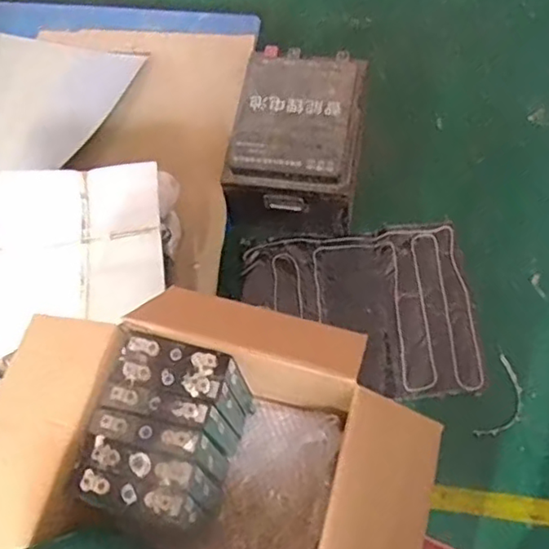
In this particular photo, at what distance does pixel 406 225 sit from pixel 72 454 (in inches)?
42.40

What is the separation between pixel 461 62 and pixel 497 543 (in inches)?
48.72

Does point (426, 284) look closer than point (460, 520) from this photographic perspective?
No

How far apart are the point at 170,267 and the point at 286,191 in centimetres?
32.2

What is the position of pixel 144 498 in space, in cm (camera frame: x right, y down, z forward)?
(-14.5, 25.1, 68.5)

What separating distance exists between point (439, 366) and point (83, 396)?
939mm

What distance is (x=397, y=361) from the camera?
4.752 feet

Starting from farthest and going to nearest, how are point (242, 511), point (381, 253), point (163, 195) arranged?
point (381, 253)
point (163, 195)
point (242, 511)

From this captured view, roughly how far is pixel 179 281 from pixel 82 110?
0.534 meters

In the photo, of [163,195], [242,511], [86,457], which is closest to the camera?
[86,457]

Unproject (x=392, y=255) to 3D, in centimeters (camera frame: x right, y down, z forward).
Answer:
(30.0, -4.8, 153.5)

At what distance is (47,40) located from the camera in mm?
1666

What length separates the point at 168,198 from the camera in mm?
1286

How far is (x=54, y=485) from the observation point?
69.2 centimetres

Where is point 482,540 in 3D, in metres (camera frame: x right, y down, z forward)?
(0.439, 0.561, 1.286)

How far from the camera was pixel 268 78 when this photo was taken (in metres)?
1.460

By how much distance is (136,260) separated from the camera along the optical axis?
1.177 meters

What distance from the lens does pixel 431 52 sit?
5.667 ft

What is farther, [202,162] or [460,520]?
[202,162]

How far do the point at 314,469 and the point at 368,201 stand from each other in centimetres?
89.2

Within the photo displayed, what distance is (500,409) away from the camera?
4.575 feet

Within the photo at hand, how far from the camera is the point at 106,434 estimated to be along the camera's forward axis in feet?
2.343
